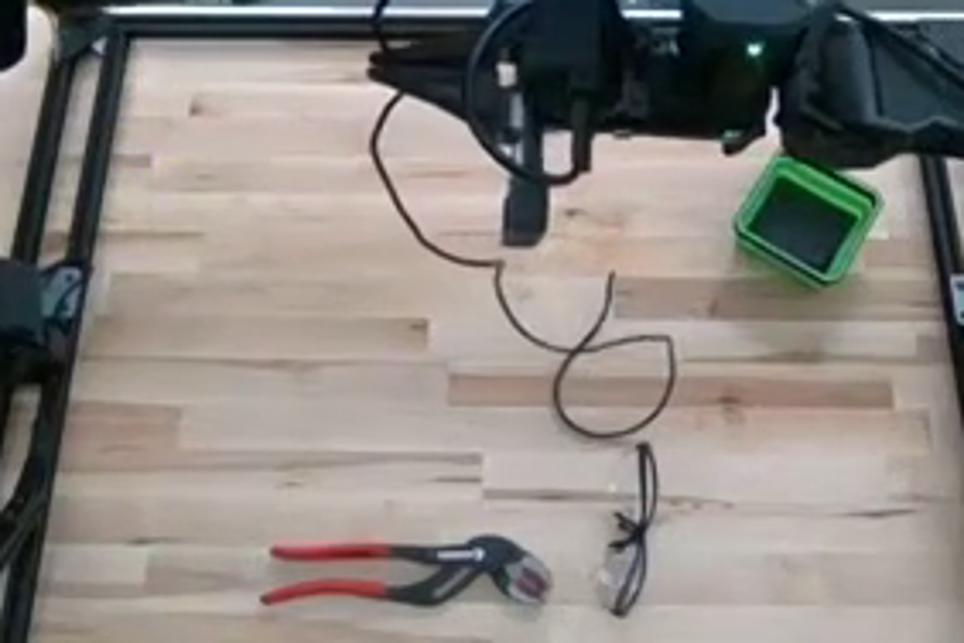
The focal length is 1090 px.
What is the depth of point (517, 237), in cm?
55.1
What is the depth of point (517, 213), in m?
0.547
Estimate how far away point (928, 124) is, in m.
0.581
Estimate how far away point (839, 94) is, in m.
0.569
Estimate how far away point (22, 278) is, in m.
0.925
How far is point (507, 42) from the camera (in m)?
0.575
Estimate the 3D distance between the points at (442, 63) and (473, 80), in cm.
2.9
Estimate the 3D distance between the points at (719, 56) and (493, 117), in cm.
11.7
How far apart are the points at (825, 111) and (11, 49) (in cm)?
42.7
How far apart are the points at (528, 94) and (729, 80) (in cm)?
10.4
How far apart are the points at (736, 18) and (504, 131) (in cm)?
14.0
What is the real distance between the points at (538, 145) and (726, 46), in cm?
11.7
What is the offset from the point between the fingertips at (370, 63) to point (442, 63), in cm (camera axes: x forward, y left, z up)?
0.3, -3.9, 0.0
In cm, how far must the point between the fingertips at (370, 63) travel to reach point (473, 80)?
5.9
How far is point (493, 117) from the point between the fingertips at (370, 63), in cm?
8.0
